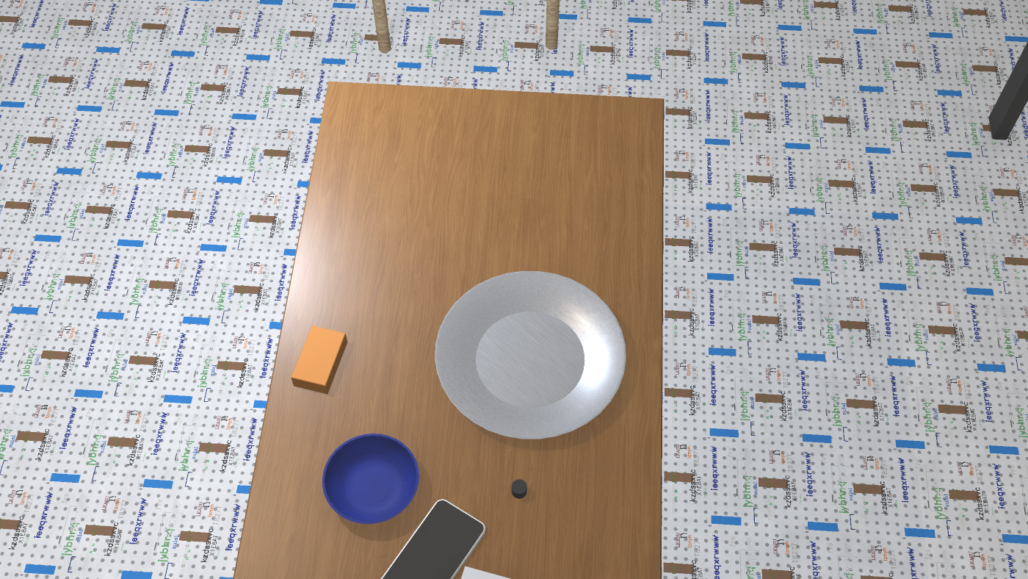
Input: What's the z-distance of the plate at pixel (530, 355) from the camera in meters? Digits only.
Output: 1.63
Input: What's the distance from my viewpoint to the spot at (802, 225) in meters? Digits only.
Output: 2.53
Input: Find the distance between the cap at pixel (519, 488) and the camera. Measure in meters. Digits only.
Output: 1.52
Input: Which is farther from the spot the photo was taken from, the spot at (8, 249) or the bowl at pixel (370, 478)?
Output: spot at (8, 249)
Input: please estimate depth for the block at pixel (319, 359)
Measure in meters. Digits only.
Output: 1.60
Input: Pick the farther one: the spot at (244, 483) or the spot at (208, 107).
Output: spot at (208, 107)
